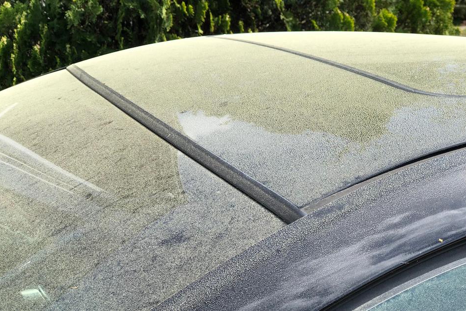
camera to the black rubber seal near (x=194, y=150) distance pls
1.91m.
